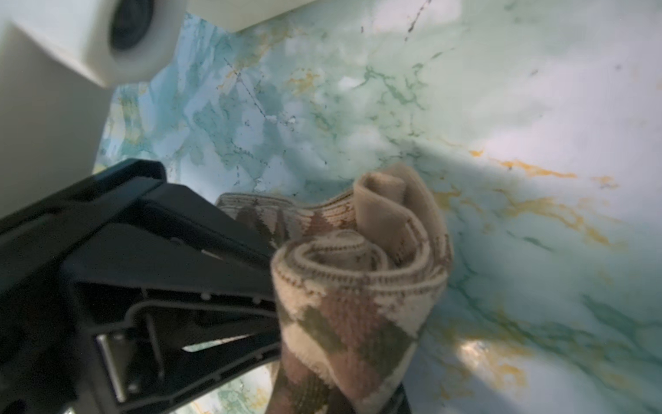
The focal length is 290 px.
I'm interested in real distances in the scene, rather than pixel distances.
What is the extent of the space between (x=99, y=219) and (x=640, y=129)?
15.0cm

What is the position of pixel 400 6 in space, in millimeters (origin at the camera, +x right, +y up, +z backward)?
(27, 71, -109)

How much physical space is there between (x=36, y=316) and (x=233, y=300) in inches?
1.75

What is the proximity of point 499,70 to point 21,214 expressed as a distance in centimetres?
14.7

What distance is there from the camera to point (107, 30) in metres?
0.07

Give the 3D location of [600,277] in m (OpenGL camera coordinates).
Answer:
(0.070, -0.017, -0.069)

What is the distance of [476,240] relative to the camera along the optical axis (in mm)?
90

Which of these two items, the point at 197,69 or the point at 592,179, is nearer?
the point at 592,179

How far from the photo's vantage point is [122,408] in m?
0.10

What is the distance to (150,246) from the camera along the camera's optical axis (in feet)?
0.31

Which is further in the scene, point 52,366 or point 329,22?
point 329,22

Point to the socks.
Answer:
(353, 310)

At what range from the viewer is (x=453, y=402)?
0.10m

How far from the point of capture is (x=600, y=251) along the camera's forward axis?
0.226ft

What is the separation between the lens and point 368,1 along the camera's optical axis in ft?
0.39

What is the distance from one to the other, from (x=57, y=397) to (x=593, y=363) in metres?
0.15

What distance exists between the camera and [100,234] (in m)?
0.09

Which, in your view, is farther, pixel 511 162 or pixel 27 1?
pixel 511 162
